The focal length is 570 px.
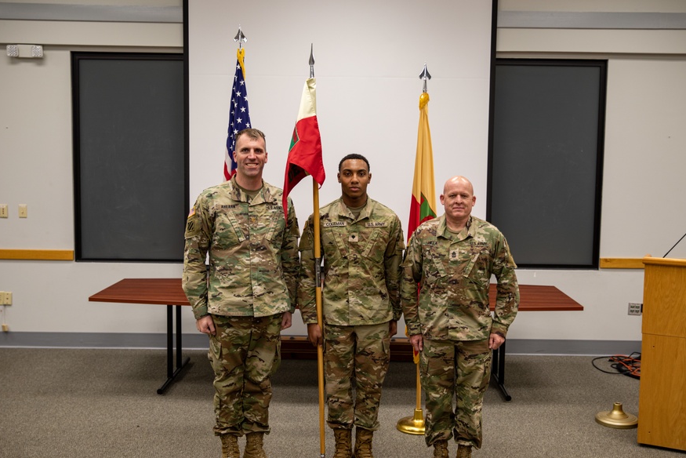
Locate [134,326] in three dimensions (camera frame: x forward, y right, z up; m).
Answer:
(4.84, -1.74, -0.81)

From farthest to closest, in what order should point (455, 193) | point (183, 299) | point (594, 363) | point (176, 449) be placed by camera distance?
point (594, 363)
point (183, 299)
point (176, 449)
point (455, 193)

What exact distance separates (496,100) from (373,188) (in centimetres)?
129

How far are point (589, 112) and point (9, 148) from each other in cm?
475

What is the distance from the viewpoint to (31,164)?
474 centimetres

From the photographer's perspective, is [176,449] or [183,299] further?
[183,299]

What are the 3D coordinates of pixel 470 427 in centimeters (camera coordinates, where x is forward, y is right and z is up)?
(266, 59, -92)

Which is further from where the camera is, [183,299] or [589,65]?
[589,65]

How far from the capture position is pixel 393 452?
304cm

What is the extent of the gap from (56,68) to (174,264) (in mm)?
1838

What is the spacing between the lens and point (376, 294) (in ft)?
9.12

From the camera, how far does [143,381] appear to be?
4.09 metres

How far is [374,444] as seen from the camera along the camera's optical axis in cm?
314

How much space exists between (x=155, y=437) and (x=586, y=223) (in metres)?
3.65

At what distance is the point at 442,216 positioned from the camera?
9.01ft

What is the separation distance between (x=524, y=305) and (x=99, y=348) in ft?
11.2

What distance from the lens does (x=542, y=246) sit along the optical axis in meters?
4.80

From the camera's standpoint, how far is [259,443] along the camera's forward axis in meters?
2.80

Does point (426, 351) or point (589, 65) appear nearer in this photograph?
point (426, 351)

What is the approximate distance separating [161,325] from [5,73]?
2383mm

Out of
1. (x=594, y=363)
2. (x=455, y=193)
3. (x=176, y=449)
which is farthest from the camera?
(x=594, y=363)

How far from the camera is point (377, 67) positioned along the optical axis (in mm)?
4371

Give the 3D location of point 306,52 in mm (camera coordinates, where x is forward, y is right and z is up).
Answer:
(4391, -281, 1353)
